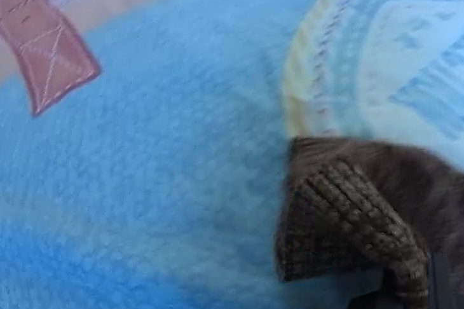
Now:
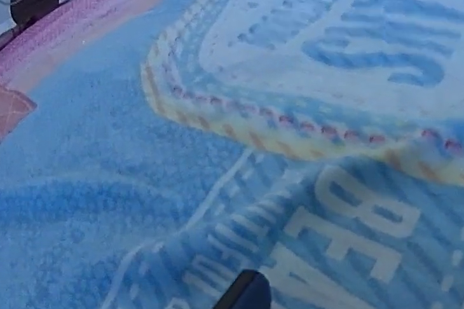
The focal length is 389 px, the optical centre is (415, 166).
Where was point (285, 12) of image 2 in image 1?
[448, 73]
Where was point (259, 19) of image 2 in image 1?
[420, 71]
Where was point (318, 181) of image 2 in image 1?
out of view
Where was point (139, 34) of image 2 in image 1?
[262, 14]
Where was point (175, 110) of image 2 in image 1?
hidden
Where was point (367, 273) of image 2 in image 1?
out of view
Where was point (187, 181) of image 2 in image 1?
out of view
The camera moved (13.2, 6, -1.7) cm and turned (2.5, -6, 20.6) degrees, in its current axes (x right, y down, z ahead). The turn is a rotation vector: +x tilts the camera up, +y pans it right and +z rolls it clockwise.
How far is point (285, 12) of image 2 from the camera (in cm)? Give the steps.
Same point in image 1: (448, 73)
Lens distortion: too large to triangulate
Depth by eye ~ 27.3 cm
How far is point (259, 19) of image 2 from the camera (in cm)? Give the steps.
Same point in image 1: (420, 71)
Lens distortion: too large to triangulate
Depth by eye ~ 26.7 cm
